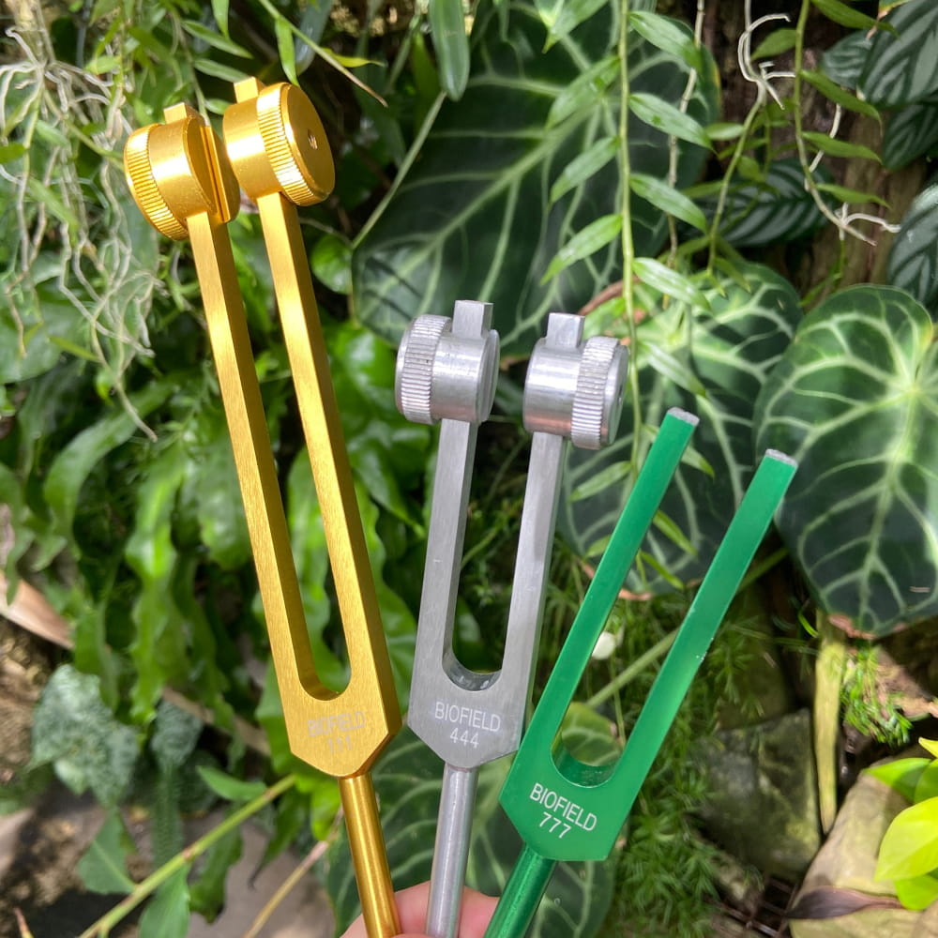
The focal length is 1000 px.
The estimated width of the silver knurled weight near x=575, y=386 is 2.4 cm.
Measured across, the gold knurled weight near x=180, y=173 comes to 2.6 cm.
The silver knurled weight near x=575, y=386 has a depth from the camera of 24.3 cm.
